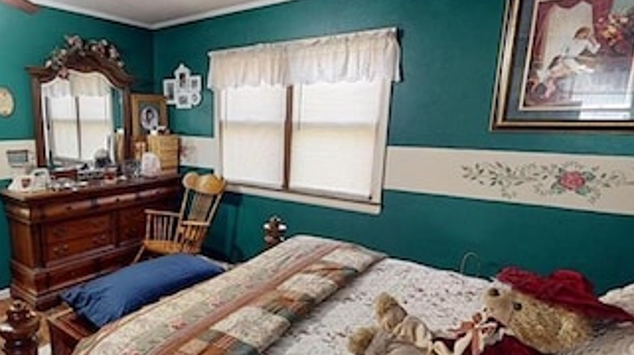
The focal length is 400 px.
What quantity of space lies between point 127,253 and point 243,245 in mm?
1059

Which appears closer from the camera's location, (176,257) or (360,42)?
(176,257)

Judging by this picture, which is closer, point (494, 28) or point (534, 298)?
point (534, 298)

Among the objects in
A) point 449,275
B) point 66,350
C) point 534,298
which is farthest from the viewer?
point 449,275

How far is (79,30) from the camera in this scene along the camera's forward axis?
3.03 meters

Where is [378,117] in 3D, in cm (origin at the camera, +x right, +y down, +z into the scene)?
(35, -41, 308)

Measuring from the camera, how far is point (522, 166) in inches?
108

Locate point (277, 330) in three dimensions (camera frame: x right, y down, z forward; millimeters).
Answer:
(-147, 492, 1277)

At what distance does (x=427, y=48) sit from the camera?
113 inches

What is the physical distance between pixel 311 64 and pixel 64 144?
2.15 m

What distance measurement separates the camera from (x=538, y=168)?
2718 mm

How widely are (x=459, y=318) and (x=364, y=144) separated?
5.66ft

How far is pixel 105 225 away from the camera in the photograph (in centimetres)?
300

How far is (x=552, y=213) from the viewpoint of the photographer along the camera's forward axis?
2.72 meters

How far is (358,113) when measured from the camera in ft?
10.4

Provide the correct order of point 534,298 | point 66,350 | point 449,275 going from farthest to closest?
1. point 449,275
2. point 66,350
3. point 534,298

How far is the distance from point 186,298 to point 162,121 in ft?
9.16

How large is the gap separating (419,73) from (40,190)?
9.09 ft

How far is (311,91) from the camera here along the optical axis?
3292 mm

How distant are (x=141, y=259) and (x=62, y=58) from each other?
1.76 metres

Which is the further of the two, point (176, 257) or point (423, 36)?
point (423, 36)

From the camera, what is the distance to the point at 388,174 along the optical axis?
10.0 ft

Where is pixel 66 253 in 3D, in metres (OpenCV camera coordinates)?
(-1.96, 0.59, 2.71)
